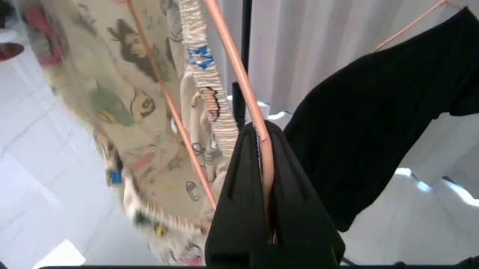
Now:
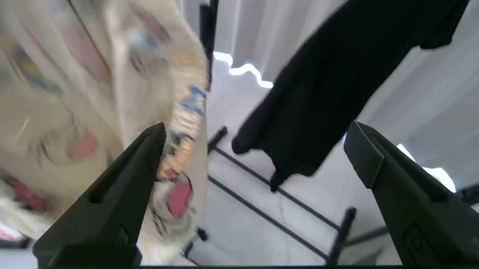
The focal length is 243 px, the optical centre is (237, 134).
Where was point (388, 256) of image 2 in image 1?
out of view
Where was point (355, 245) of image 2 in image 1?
out of view
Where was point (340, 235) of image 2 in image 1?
out of view
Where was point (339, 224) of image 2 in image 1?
out of view
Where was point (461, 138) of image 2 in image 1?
out of view
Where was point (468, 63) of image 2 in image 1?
out of view
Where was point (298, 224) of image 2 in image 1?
out of view
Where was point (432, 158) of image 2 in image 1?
out of view
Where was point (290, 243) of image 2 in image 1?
out of view
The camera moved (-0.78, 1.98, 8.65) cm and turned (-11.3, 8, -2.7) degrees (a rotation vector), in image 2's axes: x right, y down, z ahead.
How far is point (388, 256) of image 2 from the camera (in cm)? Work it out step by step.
Same point in image 1: out of view, so can't triangulate
Estimated depth ≈ 66.7 cm
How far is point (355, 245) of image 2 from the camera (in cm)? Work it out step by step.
Same point in image 1: out of view, so can't triangulate
Estimated depth ≈ 90.3 cm
